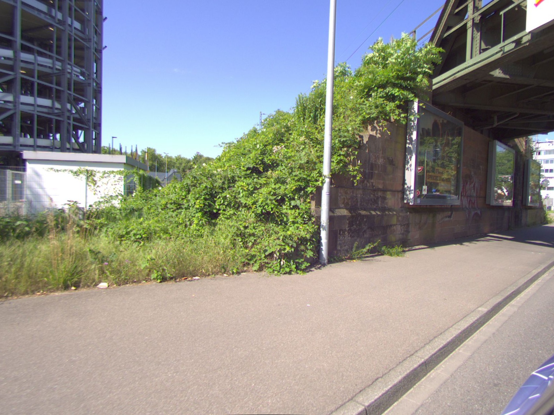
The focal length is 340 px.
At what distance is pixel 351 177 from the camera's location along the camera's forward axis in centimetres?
738

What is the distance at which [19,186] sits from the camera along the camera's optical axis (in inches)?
477

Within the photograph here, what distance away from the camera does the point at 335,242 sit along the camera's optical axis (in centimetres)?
732

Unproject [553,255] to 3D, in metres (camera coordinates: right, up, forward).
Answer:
(7.32, -1.23, 9.34)

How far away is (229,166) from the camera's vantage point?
910 centimetres

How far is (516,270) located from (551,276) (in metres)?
0.83

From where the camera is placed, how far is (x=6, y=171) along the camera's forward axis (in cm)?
1086

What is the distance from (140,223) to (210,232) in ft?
4.66

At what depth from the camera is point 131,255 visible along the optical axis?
527 centimetres

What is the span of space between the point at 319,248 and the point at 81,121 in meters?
40.5

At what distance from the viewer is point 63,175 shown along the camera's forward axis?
11.2 metres

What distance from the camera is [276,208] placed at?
6.92 metres

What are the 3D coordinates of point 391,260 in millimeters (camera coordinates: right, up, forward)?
(2478, -1104, 7573)

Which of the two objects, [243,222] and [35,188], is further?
[35,188]

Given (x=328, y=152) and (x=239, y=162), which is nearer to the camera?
(x=328, y=152)

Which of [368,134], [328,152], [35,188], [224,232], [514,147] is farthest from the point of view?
[514,147]

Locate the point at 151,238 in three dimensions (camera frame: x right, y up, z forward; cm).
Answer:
(-247, -59, 669)

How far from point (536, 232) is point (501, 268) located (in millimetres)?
12011

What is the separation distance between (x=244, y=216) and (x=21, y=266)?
165 inches

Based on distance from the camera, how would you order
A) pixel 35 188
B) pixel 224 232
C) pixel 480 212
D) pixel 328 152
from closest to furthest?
pixel 224 232 → pixel 328 152 → pixel 35 188 → pixel 480 212

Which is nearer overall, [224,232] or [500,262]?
[224,232]

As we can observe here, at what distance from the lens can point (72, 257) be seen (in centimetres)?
491

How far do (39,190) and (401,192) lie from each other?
1139cm
